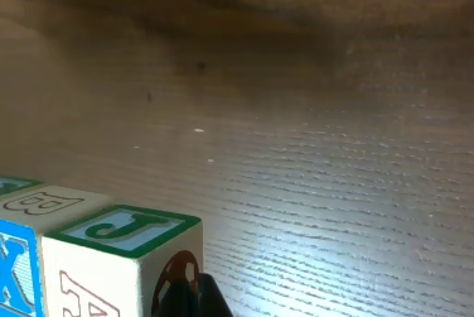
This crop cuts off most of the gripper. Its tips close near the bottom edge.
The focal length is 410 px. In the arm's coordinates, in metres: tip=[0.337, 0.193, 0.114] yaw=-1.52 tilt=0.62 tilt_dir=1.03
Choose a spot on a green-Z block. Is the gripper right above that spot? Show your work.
Green-Z block: pixel (125, 230)
Going straight down, the gripper lands at: (310, 212)
Error right in the picture: about -0.016 m
Error up in the picture: about 0.017 m (as if seen from straight overhead; perspective puts the point's pixel below the landing spot)
Picture right, in the arm's axes = (cos(yaw), sin(yaw)) = (cos(-1.52), sin(-1.52)) = (0.051, -0.999)
Picture up, in the arm's axes = (-sin(yaw), cos(yaw)) = (0.999, 0.051)
Move = error right * picture right + error up * picture up = -0.016 * (0.051, -0.999) + 0.017 * (0.999, 0.051) = (0.016, 0.017) m
Goal = tip + move = (0.337, 0.193) + (0.016, 0.017) = (0.353, 0.210) m
Length of the move = sqrt(0.016^2 + 0.017^2) = 0.023 m
Lined up (within 0.02 m)? 0.023 >= 0.02, so no
